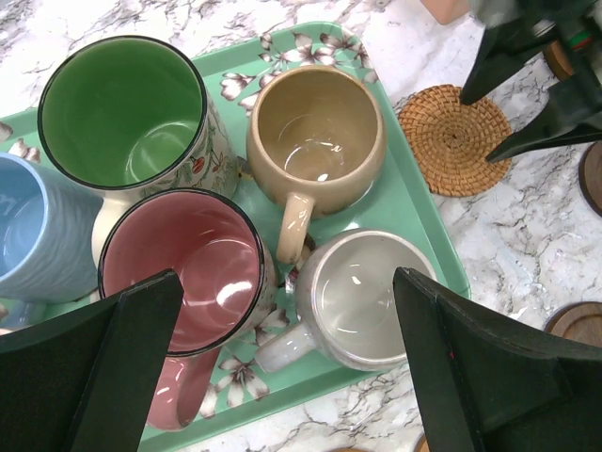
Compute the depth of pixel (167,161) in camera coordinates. 12.3 in.
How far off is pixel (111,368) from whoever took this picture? 3.7 in.
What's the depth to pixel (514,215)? 12.6 in.
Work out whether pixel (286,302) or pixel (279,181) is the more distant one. Pixel (286,302).
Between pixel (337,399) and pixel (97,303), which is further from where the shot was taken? Pixel (337,399).
